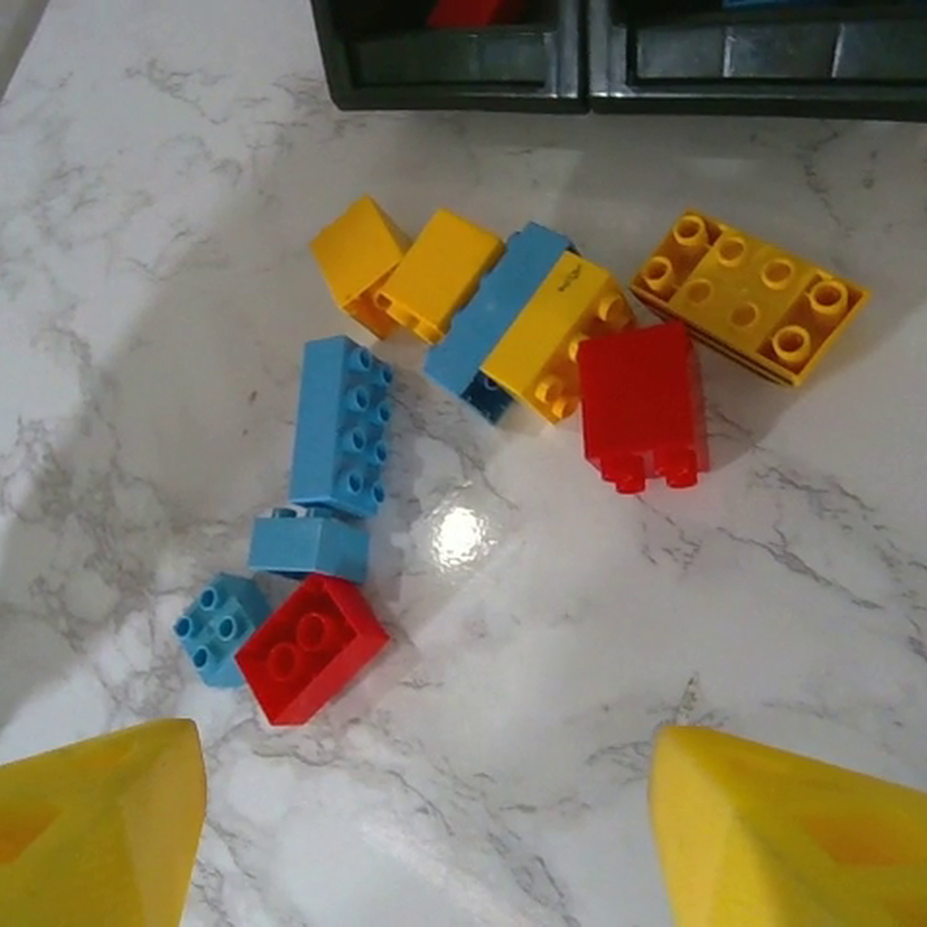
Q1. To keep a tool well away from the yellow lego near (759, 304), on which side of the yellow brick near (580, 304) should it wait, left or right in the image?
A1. left

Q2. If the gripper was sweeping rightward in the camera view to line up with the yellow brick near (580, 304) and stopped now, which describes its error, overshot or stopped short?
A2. stopped short

